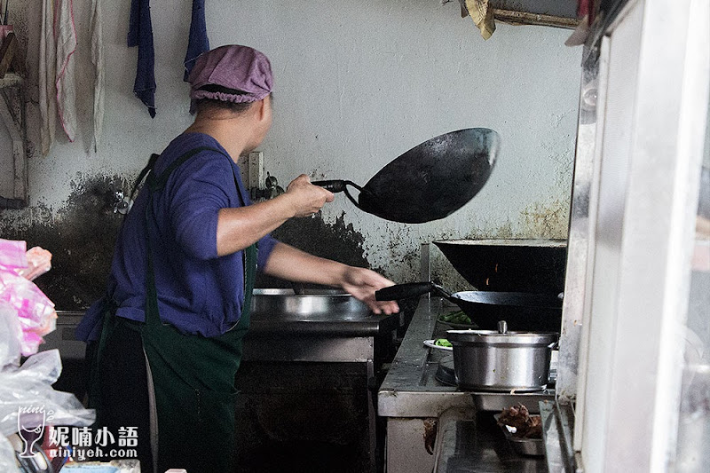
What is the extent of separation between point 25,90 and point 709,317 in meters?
3.63

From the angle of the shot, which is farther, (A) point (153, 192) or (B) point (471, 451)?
(A) point (153, 192)

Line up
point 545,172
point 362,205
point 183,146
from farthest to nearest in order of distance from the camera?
point 545,172 > point 362,205 > point 183,146

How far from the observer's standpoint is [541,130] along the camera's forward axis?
347 cm

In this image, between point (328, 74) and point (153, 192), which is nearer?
point (153, 192)

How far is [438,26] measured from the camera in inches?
139

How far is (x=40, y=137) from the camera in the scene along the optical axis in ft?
11.9

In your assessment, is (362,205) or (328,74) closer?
(362,205)

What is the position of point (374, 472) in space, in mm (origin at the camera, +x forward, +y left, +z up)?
(2760, -69, -854)

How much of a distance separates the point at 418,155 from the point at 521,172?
0.93 meters

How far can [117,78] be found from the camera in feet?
12.2

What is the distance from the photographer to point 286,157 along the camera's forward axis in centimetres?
366

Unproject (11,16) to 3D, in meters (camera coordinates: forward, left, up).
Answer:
(3.67, 1.65, 1.06)

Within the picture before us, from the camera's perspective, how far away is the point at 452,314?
2.99 meters

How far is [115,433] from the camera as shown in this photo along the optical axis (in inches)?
45.9

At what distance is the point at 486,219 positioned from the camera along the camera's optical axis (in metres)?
3.56

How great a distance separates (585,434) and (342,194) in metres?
2.70

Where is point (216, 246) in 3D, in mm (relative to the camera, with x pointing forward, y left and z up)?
(1913, 346, -24)

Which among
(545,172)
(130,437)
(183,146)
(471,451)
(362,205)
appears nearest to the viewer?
(130,437)

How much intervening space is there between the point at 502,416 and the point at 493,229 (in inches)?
84.7

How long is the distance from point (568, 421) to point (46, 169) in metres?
3.17

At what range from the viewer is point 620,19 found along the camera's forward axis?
3.28ft

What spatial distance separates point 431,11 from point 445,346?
6.33 ft
